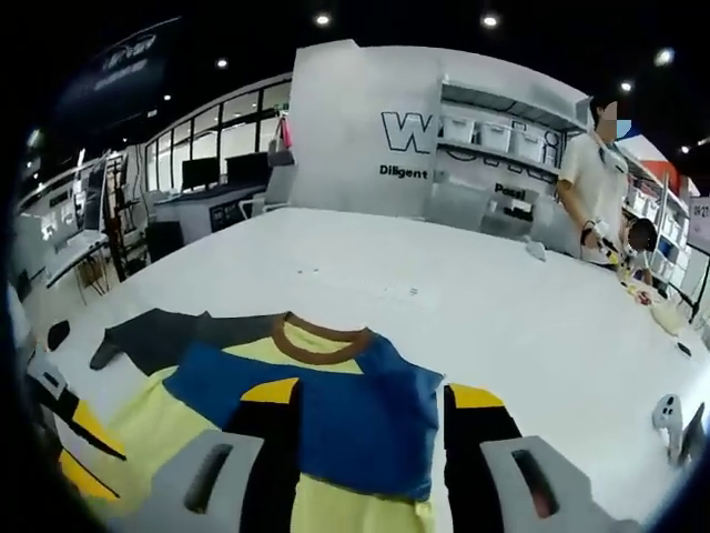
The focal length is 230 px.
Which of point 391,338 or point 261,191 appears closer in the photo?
point 391,338

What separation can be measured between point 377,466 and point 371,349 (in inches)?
5.70

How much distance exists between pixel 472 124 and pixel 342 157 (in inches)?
57.83

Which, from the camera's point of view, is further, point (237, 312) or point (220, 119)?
point (220, 119)

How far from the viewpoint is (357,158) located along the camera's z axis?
240.0 centimetres

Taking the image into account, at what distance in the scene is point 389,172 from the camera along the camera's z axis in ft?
7.920

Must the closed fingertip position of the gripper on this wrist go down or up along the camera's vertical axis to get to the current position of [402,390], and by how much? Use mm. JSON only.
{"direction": "down", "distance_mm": 57}

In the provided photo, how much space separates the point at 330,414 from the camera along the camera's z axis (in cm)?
19.8

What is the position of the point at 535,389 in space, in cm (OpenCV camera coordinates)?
(21.4, 14.2, 22.0)

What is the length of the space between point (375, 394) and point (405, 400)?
0.033m

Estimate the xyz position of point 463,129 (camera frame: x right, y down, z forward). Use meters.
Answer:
(0.803, -1.258, 1.574)

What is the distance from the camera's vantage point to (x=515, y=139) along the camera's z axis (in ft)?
4.799

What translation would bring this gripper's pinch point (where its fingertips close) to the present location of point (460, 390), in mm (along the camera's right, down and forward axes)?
(32, -4, -34)

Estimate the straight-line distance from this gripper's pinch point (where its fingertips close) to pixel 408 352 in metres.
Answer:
0.171

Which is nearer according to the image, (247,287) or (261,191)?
(247,287)

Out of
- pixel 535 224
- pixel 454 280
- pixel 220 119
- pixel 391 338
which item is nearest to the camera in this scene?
pixel 391 338

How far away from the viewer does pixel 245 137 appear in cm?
303.5

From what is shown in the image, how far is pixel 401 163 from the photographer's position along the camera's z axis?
2349mm

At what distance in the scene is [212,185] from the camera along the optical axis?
94.19 inches

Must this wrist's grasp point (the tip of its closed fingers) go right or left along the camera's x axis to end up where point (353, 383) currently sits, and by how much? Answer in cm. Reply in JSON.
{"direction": "left", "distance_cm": 2.7}

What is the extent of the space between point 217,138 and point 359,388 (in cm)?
482.7

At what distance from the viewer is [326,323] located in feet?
1.086

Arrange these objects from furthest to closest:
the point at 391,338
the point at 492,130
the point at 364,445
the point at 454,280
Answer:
1. the point at 492,130
2. the point at 454,280
3. the point at 391,338
4. the point at 364,445

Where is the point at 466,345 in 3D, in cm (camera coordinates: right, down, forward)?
(13.8, 9.5, 30.0)

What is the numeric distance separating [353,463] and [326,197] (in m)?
2.779

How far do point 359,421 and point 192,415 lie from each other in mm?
179

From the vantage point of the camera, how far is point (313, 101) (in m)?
2.116
